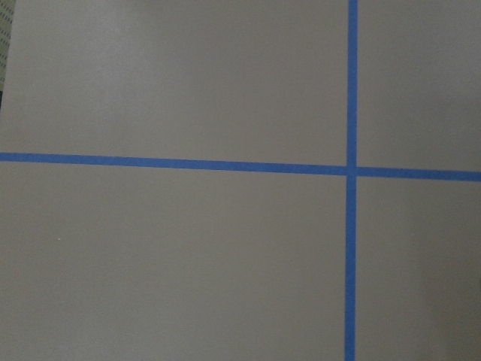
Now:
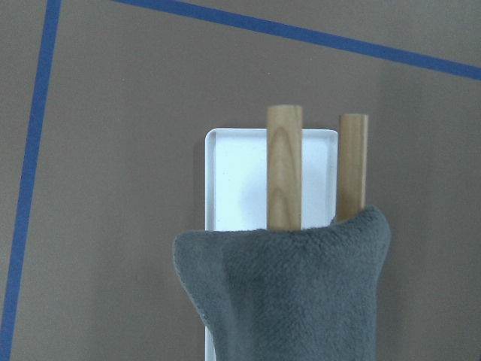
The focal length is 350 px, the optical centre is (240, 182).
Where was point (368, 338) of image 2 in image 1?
out of view
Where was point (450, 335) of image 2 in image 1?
out of view
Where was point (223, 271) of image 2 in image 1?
out of view
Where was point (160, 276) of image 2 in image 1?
out of view
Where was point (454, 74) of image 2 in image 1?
out of view
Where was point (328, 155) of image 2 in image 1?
out of view
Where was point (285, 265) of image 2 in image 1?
out of view
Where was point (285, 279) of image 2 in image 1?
out of view
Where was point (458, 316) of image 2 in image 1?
out of view
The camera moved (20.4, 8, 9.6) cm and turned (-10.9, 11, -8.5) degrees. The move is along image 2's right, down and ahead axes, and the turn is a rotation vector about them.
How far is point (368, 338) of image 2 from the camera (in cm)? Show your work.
In image 1: out of view, so can't triangulate
Depth ≈ 13.0 cm
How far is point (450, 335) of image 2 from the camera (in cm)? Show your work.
In image 1: out of view, so can't triangulate
Depth ≈ 30.0 cm
